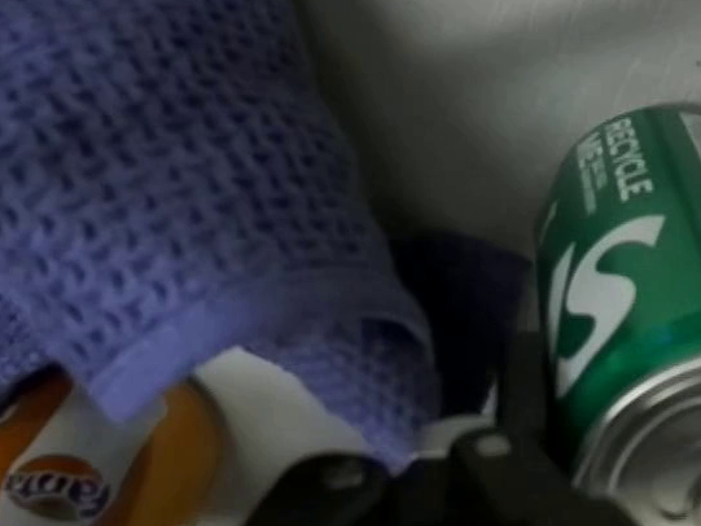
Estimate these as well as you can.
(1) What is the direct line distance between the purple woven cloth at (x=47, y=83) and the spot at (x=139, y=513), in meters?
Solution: 0.109 m.
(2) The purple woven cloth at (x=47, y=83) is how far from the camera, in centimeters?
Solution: 14.3 cm.
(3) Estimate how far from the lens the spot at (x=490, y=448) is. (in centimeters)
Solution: 11.7 cm.
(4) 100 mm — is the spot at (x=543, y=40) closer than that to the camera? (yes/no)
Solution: No.
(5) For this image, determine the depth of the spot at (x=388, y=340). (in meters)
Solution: 0.152 m.
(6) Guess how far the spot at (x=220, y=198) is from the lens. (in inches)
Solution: 5.4 in.
